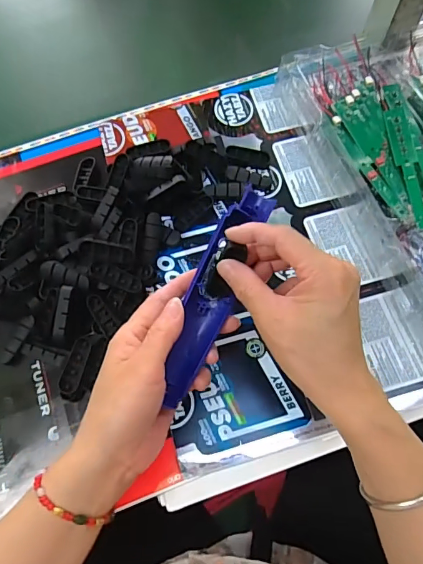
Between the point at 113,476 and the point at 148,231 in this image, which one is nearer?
the point at 113,476

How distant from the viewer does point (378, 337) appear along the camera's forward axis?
0.379 meters

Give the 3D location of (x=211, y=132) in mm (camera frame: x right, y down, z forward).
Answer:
(0, -164, 468)

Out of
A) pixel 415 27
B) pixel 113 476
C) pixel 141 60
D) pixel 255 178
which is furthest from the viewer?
pixel 141 60

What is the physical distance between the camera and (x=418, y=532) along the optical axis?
0.270 meters

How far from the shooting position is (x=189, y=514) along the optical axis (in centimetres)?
59.7

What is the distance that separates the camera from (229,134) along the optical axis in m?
0.469

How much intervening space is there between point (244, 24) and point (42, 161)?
1.098 feet

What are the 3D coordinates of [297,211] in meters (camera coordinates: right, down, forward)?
(0.088, -0.072, 0.434)

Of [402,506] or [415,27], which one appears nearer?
[402,506]

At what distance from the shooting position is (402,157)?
412mm

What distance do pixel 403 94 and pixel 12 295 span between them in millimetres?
453

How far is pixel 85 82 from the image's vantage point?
56.7 cm

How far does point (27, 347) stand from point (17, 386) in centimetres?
3.6

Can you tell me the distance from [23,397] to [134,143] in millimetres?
280

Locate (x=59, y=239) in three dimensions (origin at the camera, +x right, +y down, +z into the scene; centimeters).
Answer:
(-14.1, -3.9, 39.5)

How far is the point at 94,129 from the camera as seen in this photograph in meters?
0.468

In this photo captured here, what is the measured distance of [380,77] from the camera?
0.462 meters

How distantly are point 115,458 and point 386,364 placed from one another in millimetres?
238

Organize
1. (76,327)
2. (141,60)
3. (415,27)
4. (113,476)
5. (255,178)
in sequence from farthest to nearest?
(141,60) → (415,27) → (255,178) → (76,327) → (113,476)

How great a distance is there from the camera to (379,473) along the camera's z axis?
27.3cm

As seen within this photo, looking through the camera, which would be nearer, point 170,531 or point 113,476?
point 113,476

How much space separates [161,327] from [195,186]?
7.41 inches
